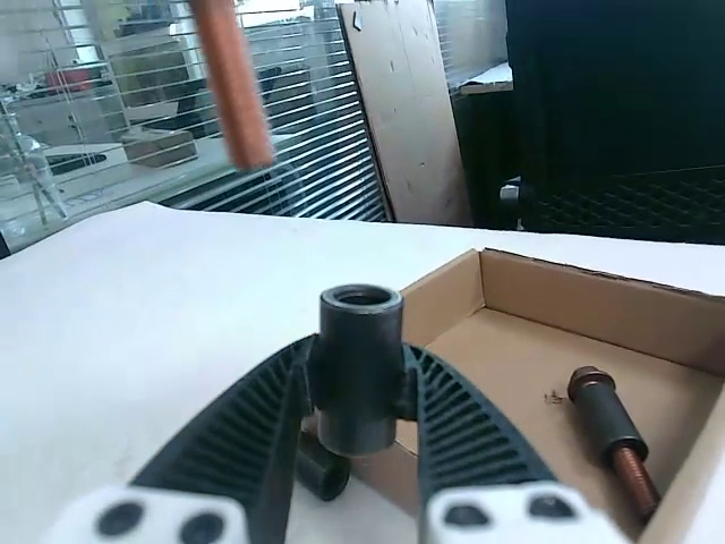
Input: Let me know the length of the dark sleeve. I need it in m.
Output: 0.039 m.
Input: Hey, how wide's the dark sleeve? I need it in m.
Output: 0.021 m.
